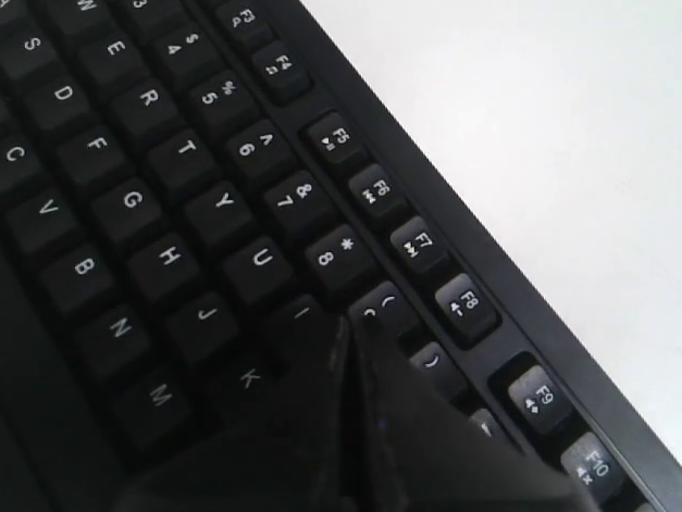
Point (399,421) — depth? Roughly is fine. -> 0.07 m.
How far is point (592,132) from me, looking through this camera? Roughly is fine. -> 0.19 m.
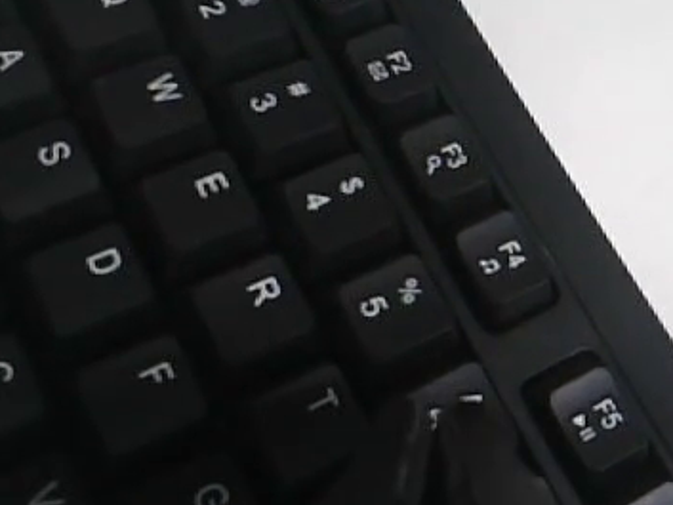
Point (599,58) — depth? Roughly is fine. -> 0.19 m.
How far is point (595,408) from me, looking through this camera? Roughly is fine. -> 0.14 m.
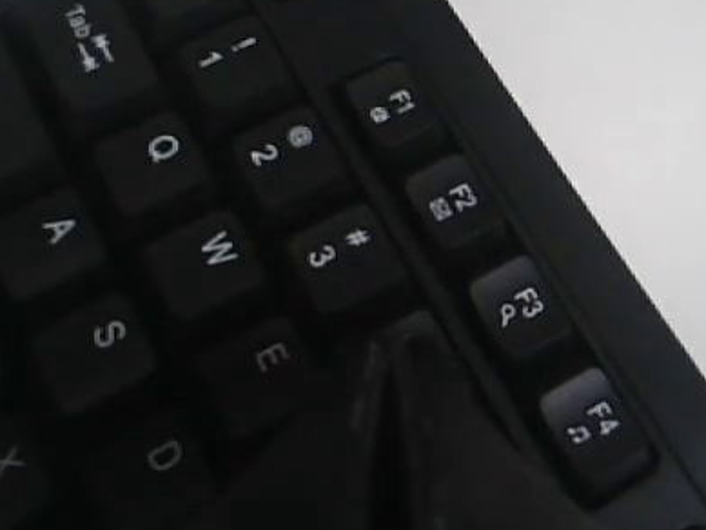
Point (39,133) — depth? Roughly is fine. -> 0.14 m.
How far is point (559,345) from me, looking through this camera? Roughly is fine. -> 0.13 m.
